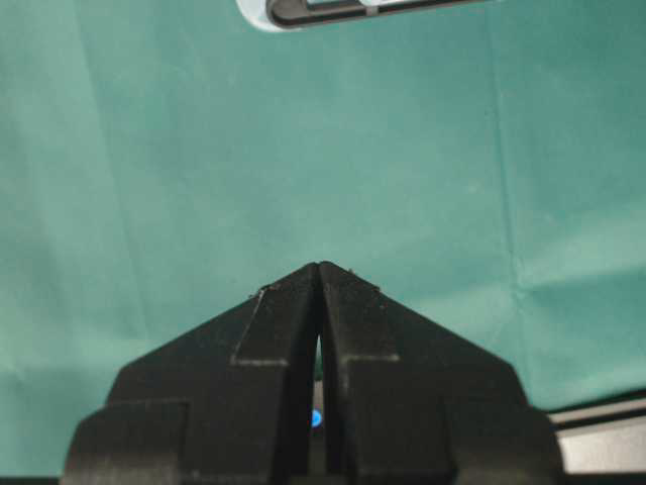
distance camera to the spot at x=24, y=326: 419 millimetres.
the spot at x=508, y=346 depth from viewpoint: 423 millimetres.
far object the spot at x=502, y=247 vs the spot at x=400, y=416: The spot at x=502, y=247.
